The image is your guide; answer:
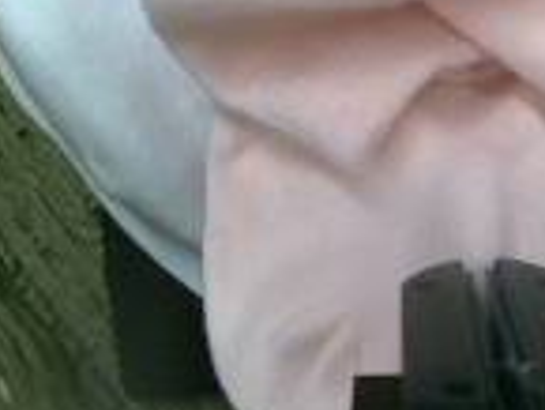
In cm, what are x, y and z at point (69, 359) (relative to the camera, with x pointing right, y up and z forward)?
(-4.6, -3.6, 19.7)

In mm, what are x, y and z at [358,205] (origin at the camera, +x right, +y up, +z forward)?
(14, 0, 133)

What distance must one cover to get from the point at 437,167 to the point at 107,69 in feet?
0.215

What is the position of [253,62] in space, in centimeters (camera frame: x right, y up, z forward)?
(-0.2, 2.0, 12.0)

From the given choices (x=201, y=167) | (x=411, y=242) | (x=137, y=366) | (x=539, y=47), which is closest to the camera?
(x=539, y=47)

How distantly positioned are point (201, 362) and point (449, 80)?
9.1cm

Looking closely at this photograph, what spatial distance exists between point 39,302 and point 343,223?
3.88 inches

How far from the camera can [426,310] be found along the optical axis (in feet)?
0.314

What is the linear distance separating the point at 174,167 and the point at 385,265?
4.6 centimetres

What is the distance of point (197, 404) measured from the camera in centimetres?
18.9

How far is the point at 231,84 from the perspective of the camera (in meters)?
0.122

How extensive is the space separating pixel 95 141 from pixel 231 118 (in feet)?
0.111

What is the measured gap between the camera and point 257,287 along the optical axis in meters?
0.135

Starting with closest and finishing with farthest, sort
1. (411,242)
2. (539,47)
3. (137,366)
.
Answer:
(539,47), (411,242), (137,366)

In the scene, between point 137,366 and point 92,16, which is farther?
point 137,366

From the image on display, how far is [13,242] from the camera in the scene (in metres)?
0.210

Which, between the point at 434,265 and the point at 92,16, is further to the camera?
the point at 92,16

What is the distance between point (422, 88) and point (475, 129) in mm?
10

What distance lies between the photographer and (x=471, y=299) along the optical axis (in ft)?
0.337

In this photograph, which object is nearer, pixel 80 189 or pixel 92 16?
pixel 92 16

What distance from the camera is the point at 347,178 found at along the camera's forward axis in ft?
0.435

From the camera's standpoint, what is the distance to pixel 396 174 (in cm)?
13.1

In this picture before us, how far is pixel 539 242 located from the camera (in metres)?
0.124
